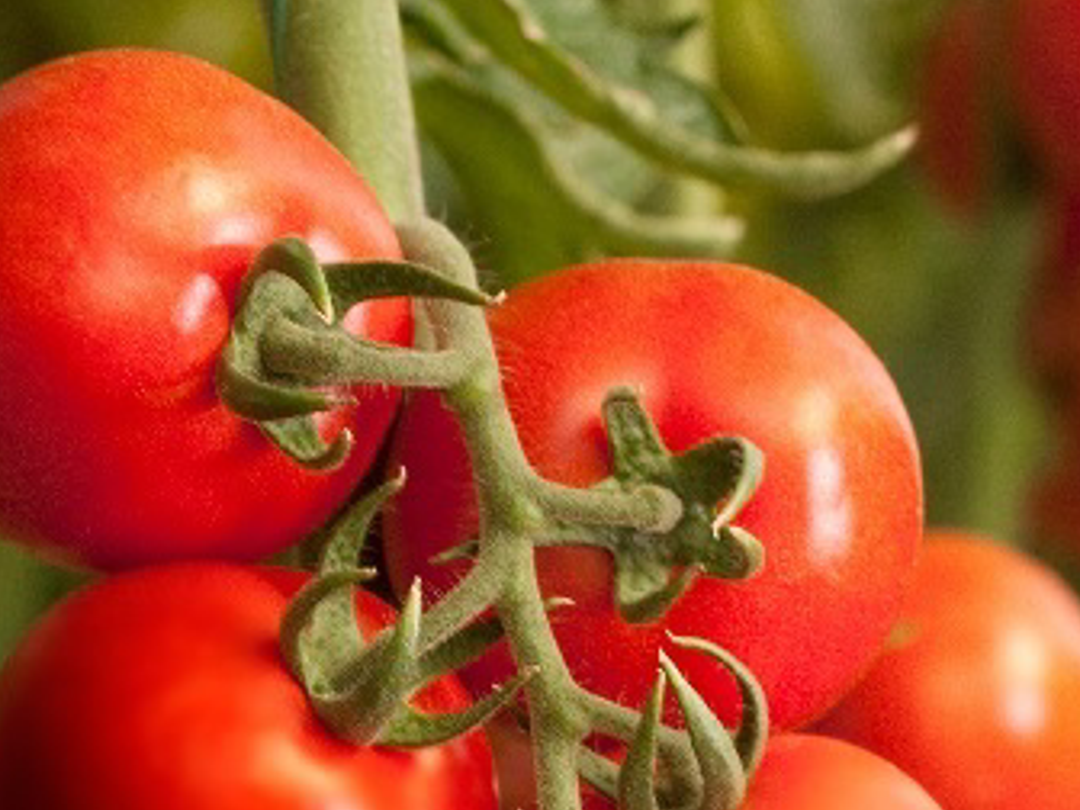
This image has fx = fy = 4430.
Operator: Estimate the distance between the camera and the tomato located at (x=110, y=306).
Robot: 382 mm
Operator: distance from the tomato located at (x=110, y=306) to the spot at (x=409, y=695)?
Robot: 43 mm
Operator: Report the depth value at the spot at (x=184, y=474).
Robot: 388 mm
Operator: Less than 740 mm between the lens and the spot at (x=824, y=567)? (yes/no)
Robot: Yes
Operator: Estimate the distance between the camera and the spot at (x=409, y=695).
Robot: 375 mm
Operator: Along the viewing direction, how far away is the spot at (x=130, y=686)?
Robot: 381 mm
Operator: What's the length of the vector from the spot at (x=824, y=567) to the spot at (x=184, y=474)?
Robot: 57 mm
